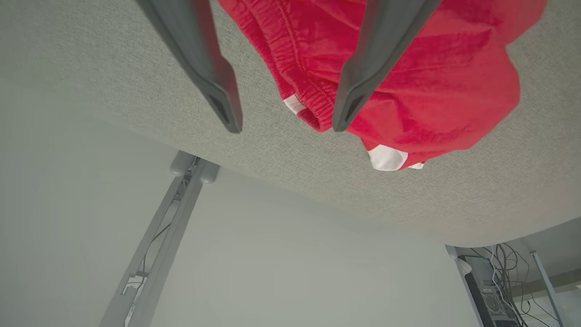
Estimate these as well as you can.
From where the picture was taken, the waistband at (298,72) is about 174 millimeters away.
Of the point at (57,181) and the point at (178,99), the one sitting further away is the point at (57,181).
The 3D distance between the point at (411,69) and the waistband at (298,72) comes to 79 millimeters.
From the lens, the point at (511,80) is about 138 millimeters away.
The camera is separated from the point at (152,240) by 460 millimeters.
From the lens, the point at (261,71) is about 213 millimeters away.
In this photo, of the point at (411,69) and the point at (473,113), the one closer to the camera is the point at (411,69).
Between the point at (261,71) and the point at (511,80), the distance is 189 millimeters.
